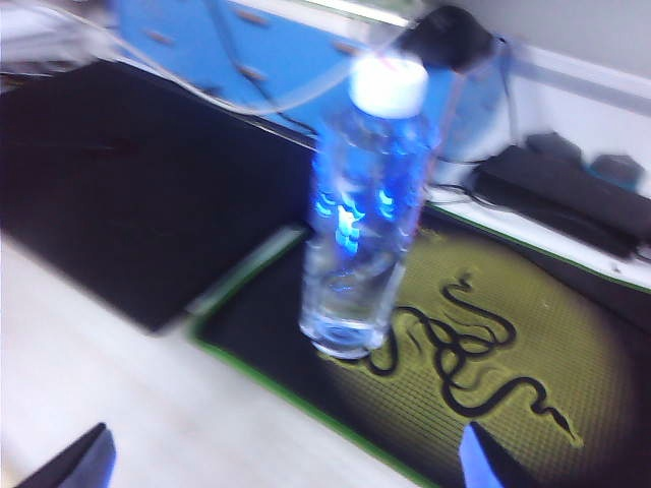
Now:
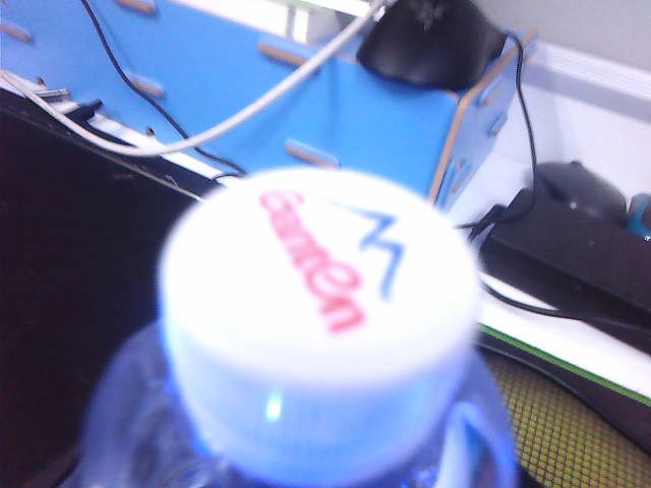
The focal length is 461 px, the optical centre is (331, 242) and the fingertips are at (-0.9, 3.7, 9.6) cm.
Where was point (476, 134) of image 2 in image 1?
[474, 103]
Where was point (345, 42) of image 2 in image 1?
[392, 42]
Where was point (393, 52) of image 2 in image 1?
[421, 47]
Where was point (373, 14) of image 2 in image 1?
[410, 25]
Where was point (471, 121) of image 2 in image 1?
[469, 92]
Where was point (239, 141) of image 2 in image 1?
[315, 110]
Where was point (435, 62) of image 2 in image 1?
[446, 53]
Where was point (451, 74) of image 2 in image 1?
[455, 60]
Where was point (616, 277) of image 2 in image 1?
[562, 192]
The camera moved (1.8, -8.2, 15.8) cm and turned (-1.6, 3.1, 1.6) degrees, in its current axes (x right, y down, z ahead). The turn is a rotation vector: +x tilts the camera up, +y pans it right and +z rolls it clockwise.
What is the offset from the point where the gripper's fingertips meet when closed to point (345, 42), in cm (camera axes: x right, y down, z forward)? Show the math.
In image 1: (392, 42)
Lens distortion: small, but the parallax is too slight for a reliable depth
Depth by eye ≈ 25.7 cm
Right of the camera = (x - centre x) * depth / focal length = (345 - 331) * 25.7 / 461 = 0.8 cm
Down from the camera = (y - centre y) * depth / focal length = (42 - 242) * 25.7 / 461 = -11.1 cm
From the fingertips = (right, down, depth) - fingertips = (0.8, -11.1, 25.7) - (-0.9, 3.7, 9.6) = (1.7, -14.8, 16.1) cm
Would the fingertips close on that exact spot? no
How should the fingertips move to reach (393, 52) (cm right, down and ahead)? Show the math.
In image 1: (421, 47)
Lens distortion: small, but the parallax is too slight for a reliable depth
Depth by eye ≈ 24.1 cm
Right of the camera = (x - centre x) * depth / focal length = (393 - 331) * 24.1 / 461 = 3.2 cm
Down from the camera = (y - centre y) * depth / focal length = (52 - 242) * 24.1 / 461 = -9.9 cm
From the fingertips = (right, down, depth) - fingertips = (3.2, -9.9, 24.1) - (-0.9, 3.7, 9.6) = (4.1, -13.6, 14.5) cm
Would the fingertips close on that exact spot? no
